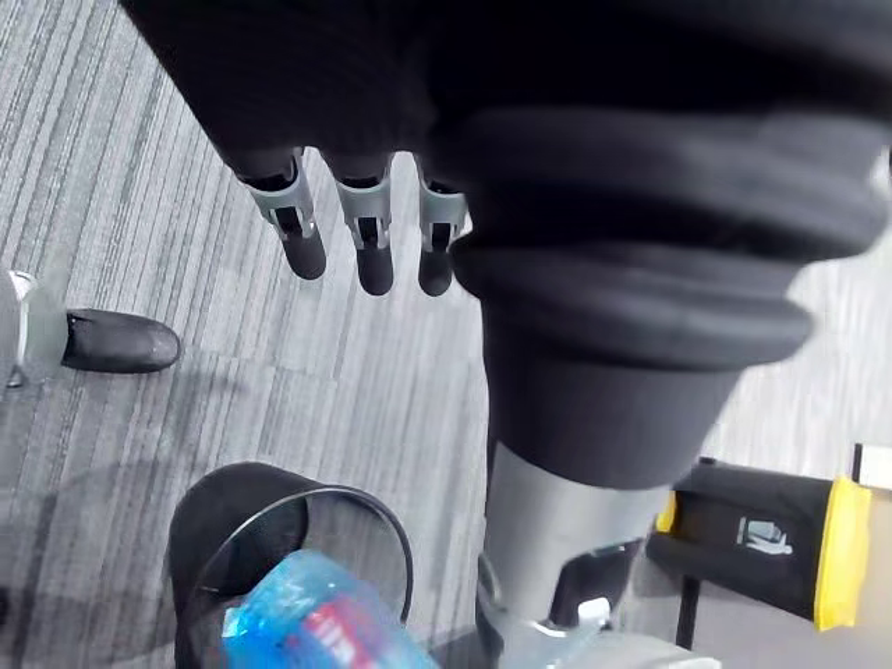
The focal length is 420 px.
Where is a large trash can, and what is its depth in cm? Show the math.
Position in the image: (775, 537)
Edge pixels: (746, 595), (792, 475)
Apparent span = √((792 - 746)² + (595 - 475)²) = 129 px
Real span ≈ 33.9 cm
Depth = focal length × real span / apparent span = 420 × 33.9 / 129 = 110.4 cm
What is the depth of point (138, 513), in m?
0.502
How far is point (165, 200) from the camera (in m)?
0.503
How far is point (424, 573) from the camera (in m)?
0.730
